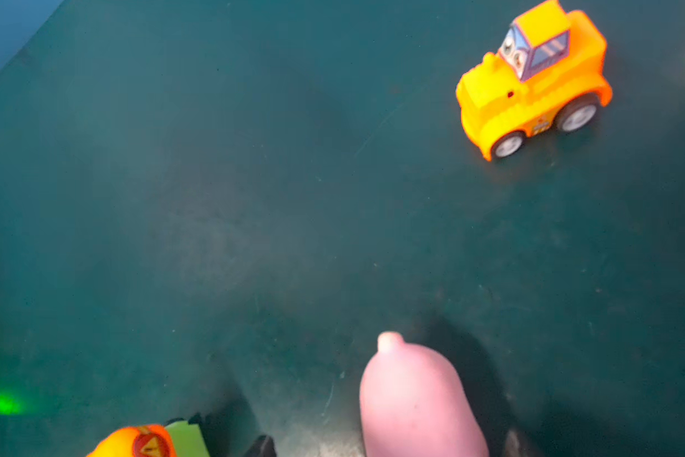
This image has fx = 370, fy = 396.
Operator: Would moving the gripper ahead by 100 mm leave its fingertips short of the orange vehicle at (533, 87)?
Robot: No.
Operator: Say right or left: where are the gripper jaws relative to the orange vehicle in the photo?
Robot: Left.
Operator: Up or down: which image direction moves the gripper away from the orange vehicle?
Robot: Down.
